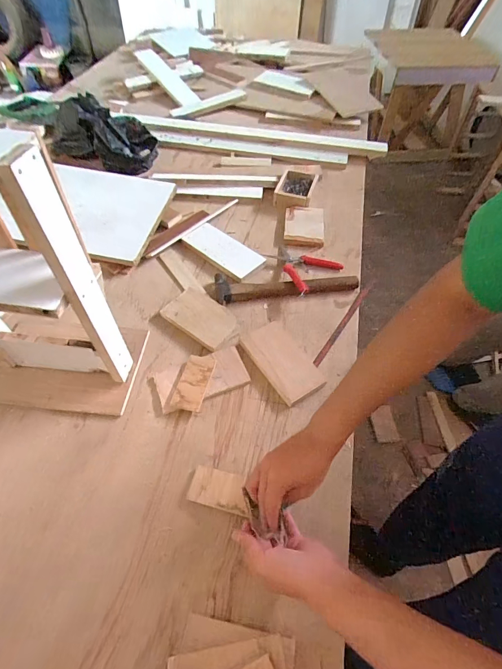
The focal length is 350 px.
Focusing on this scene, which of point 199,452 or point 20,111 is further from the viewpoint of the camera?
point 20,111

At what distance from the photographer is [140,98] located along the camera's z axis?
1.32 m

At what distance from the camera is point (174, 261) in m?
0.79

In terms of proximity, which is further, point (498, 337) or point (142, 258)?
point (142, 258)

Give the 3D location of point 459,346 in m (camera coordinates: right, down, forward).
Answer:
(0.244, 0.014, 0.406)

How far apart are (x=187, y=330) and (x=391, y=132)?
92.80 inches

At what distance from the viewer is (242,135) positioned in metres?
1.13

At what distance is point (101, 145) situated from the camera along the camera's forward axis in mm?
998

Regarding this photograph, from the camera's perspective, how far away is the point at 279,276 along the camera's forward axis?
770mm

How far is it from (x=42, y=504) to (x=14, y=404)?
0.18 meters

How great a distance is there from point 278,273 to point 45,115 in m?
1.07

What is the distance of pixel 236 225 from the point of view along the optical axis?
2.885 ft

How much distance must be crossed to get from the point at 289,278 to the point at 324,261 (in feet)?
0.36

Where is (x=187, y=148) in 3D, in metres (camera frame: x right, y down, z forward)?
(-0.204, -0.599, 1.117)

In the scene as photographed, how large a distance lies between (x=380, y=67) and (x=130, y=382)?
2.70 metres

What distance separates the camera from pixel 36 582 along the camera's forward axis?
454 mm

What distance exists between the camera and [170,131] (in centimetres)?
113.4

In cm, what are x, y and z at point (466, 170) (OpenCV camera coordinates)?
(134.7, -102.7, 217.0)

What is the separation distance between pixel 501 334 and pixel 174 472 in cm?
47.5

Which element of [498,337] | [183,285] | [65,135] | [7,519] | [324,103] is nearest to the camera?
[498,337]

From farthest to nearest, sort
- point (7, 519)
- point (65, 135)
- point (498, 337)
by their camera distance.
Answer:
point (65, 135) → point (7, 519) → point (498, 337)

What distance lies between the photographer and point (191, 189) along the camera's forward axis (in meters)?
0.94

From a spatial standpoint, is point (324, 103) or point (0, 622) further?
point (324, 103)
